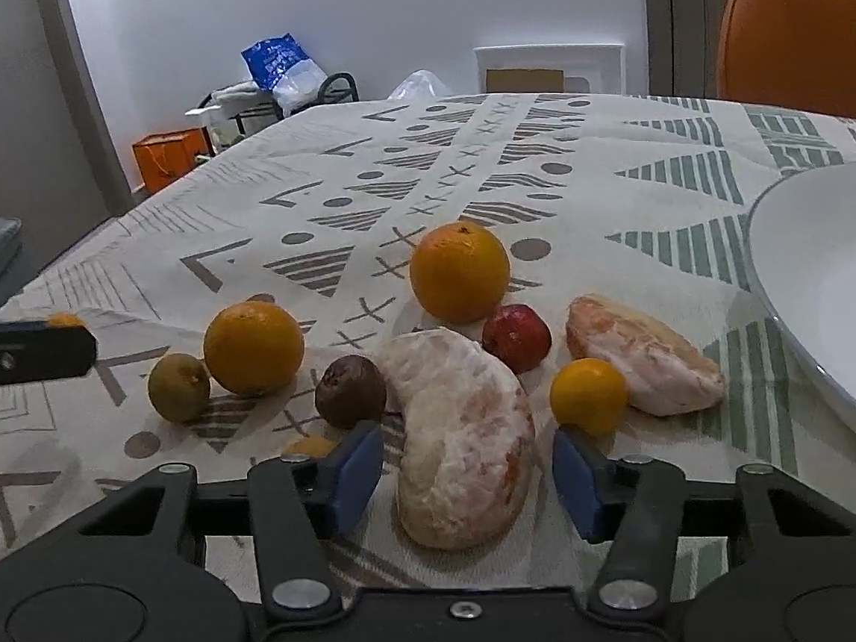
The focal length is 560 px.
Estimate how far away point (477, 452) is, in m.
0.154
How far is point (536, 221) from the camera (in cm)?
27.4
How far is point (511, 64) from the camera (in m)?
1.599
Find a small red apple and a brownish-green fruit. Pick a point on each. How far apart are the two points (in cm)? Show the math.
Small red apple: pixel (518, 337), depth ≈ 19.4 cm
Brownish-green fruit: pixel (178, 381), depth ≈ 19.3 cm
Gap in the image plane ≈ 13.0 cm
Depth gap = 19.4 - 19.3 = 0.1 cm
Straight-line distance = √(gap in the image plane² + depth gap²) = √(13.0² + 0.1²) = 13.0 cm
